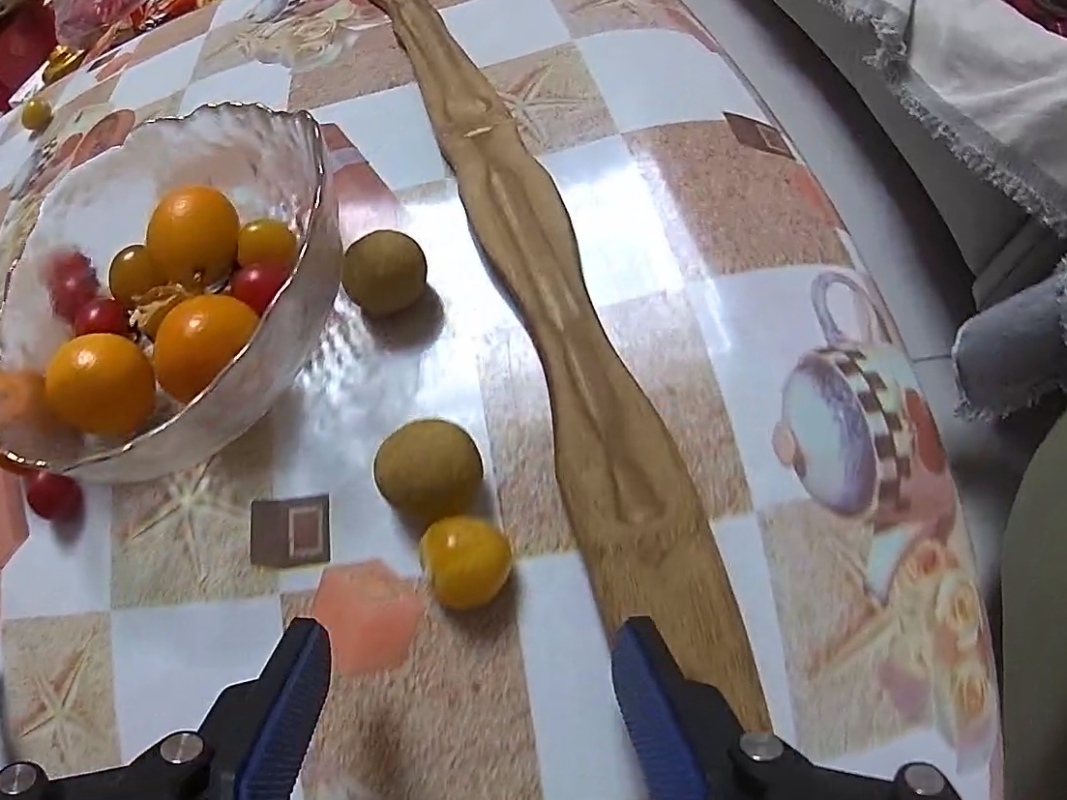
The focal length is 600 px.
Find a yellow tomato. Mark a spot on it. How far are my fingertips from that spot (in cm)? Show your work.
Where the fingertips would meet: at (474, 645), depth ≈ 12.9 cm
Yellow tomato: at (464, 555), depth ≈ 13.2 cm
Ahead = object depth - fingertip depth = 13.2 - 12.9 = 0.3 cm
Right of the fingertips ≈ -0.2 cm
Down from the fingertips ≈ -2.0 cm
Straight-line distance = √(ahead² + right² + down²) = √(0.3² + (-0.2)² + (-2.0)²) = 2.0 cm
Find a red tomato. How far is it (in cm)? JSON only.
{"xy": [254, 284], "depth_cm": 16.0}
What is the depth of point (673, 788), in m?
0.079
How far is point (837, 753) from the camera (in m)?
0.115
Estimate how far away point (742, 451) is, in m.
0.139
